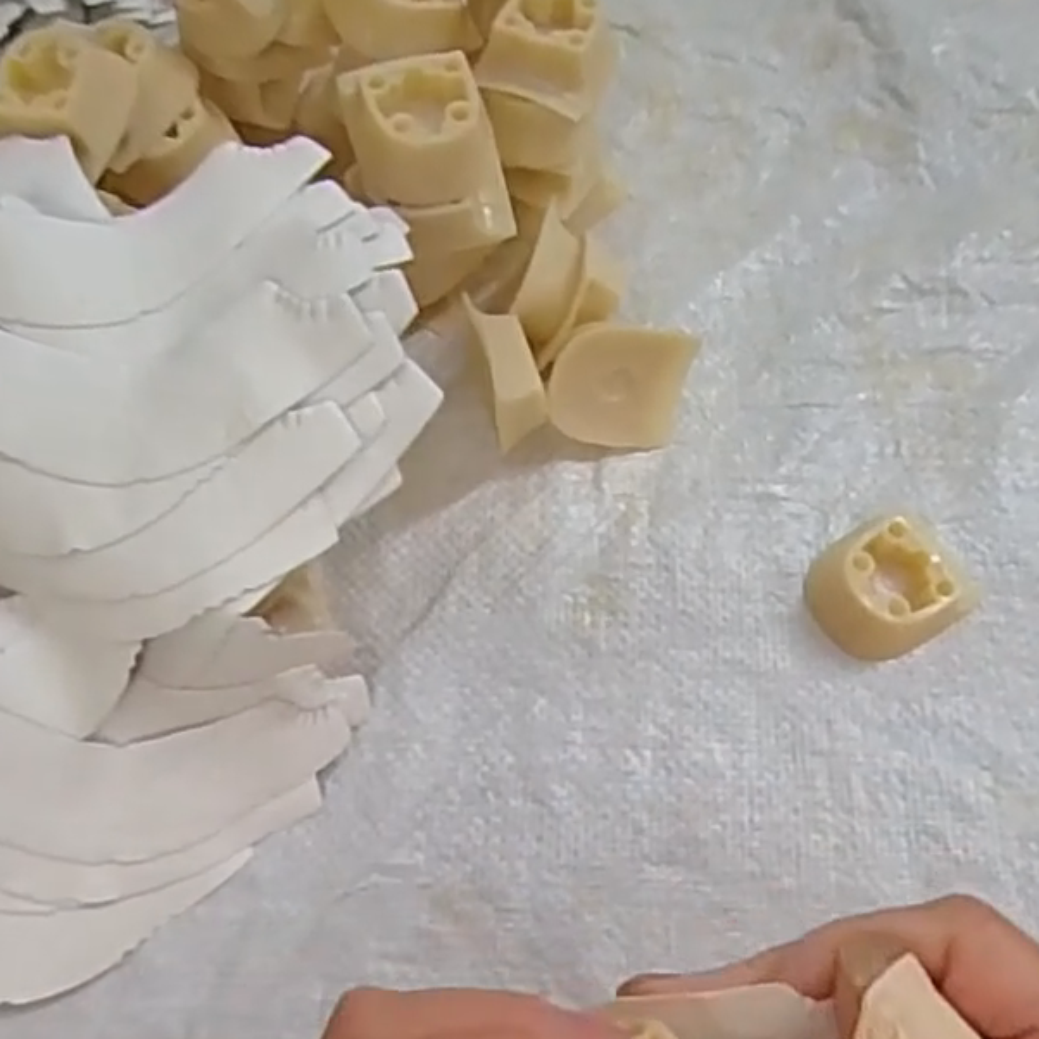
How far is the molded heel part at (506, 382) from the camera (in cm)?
31.5
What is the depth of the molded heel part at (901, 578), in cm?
30.1
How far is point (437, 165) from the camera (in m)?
0.268
